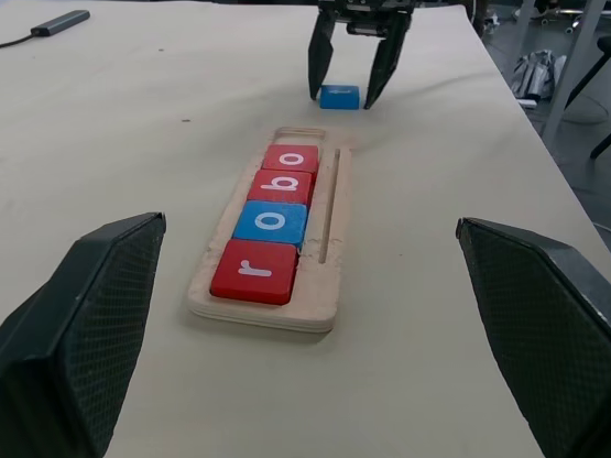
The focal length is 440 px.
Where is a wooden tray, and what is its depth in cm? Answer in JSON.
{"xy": [309, 312], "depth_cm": 18.5}
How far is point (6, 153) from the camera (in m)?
0.33
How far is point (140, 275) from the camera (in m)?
0.09
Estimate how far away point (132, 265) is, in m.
0.08
